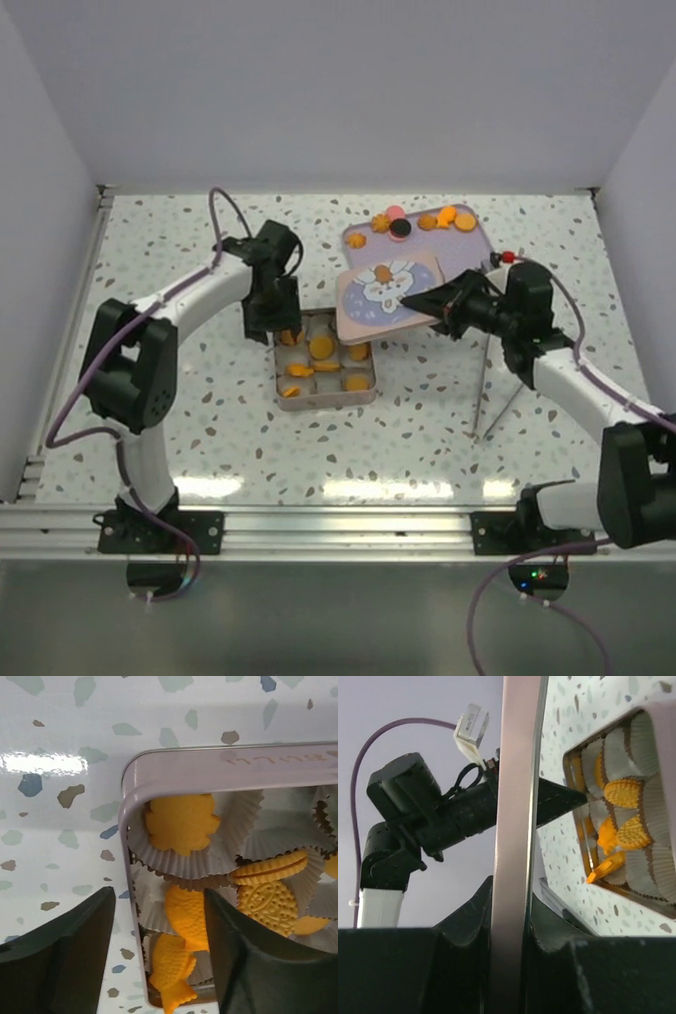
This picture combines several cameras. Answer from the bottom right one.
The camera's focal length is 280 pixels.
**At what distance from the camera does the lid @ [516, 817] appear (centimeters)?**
7.7 centimetres

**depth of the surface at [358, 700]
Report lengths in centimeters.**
69.4 centimetres

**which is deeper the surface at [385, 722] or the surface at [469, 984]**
The surface at [385, 722]

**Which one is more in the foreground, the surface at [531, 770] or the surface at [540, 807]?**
The surface at [531, 770]

